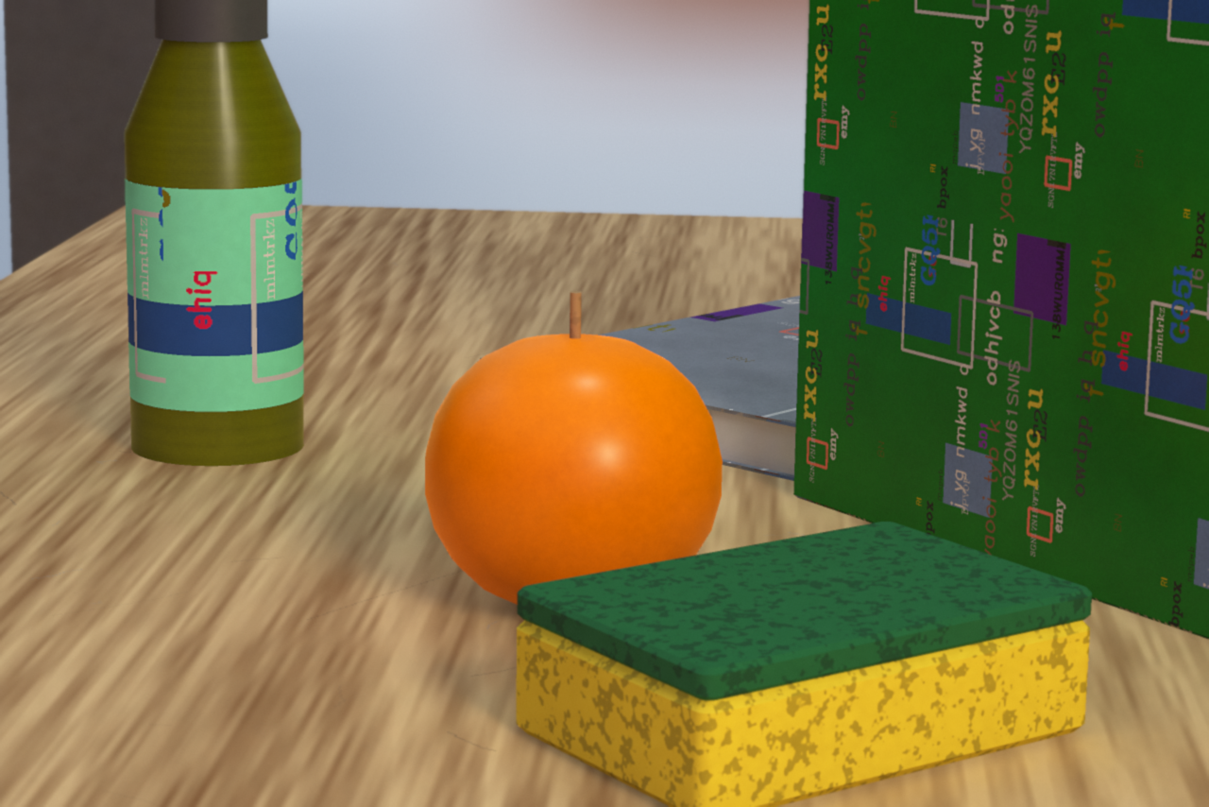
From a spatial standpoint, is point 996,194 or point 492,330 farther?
point 492,330

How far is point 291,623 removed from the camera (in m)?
0.596

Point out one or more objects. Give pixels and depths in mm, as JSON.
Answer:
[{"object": "bottle", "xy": [213, 244], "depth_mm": 720}]

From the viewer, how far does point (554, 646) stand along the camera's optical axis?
0.513 meters

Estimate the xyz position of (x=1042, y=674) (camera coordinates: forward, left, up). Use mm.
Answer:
(523, -84, -52)

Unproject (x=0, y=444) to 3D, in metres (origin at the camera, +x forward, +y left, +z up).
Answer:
(0.753, 0.166, -0.011)

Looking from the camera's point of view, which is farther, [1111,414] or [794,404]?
[794,404]

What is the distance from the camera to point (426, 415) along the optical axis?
0.797 m

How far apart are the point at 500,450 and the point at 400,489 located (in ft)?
0.451

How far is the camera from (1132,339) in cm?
60.3

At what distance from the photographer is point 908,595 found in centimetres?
52.1

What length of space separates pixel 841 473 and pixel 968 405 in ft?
0.174

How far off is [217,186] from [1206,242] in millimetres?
267

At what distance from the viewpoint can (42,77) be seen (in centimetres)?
354.2

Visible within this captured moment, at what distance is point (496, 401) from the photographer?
0.583 m

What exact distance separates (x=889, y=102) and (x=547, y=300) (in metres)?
0.332

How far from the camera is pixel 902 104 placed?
65.7cm

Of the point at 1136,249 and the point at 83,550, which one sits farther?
the point at 83,550
